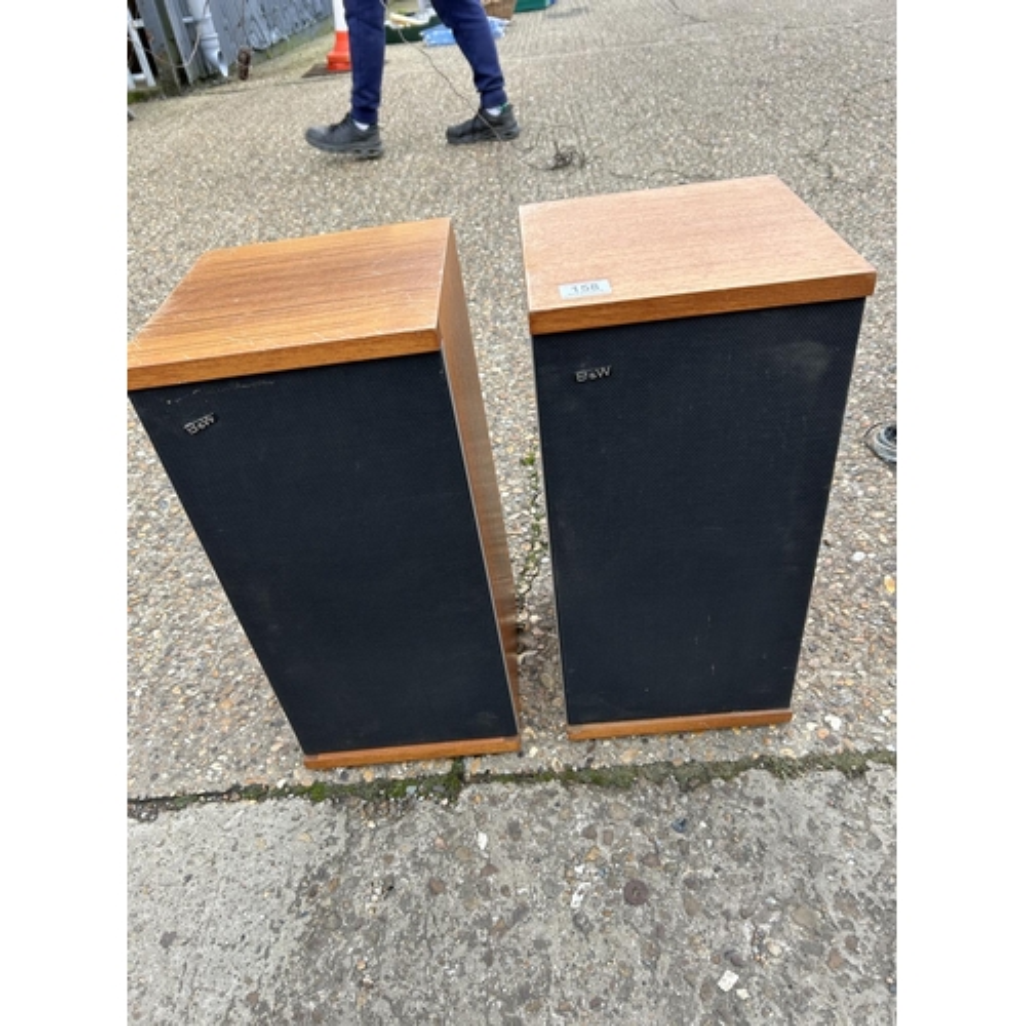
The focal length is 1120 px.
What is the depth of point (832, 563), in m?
1.571
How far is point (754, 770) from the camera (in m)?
1.317
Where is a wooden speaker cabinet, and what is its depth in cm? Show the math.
Position in the image: (688, 444)
Endpoints: (676, 731), (700, 185)
Apparent size = √((700 − 676)² + (731 − 185)²) = 547 px
True size ≈ 54.9 cm
Distance = focal length × true size ÷ apparent size = 1120 × 54.9 ÷ 547 = 112.4 cm
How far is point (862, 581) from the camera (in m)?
1.534
